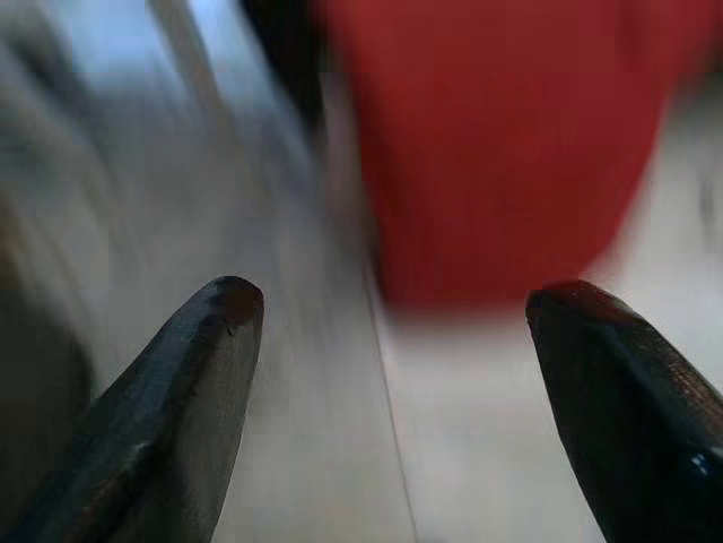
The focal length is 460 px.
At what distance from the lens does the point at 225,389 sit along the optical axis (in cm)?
7.5

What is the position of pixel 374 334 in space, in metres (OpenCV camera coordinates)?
(0.012, 0.106, 0.770)

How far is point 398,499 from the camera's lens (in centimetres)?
65.9

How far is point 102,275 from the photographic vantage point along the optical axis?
2.716 feet

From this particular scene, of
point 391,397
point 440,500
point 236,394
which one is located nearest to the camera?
point 236,394

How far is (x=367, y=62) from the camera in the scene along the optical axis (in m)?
0.421

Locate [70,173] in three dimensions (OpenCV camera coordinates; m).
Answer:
(-0.591, -0.193, 0.906)

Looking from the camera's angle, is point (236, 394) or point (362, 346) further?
point (362, 346)

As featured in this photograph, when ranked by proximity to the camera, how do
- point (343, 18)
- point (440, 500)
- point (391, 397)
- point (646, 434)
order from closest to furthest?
point (646, 434) → point (343, 18) → point (440, 500) → point (391, 397)

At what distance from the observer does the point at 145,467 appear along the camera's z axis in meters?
0.053

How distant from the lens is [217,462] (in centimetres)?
7.3

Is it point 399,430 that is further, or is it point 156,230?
point 156,230

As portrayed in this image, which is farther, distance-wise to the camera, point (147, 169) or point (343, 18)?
point (147, 169)

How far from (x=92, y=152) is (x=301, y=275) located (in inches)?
18.85

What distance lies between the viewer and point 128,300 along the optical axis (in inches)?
31.89

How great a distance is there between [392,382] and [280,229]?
0.346 metres

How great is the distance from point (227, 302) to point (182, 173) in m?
0.906

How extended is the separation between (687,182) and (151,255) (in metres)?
0.995

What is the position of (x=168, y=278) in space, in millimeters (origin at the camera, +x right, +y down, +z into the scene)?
(-356, 14, 820)

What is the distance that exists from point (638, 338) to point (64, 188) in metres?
1.063

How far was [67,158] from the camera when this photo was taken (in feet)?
2.778

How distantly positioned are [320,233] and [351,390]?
29.0 centimetres

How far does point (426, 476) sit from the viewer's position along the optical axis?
667 mm
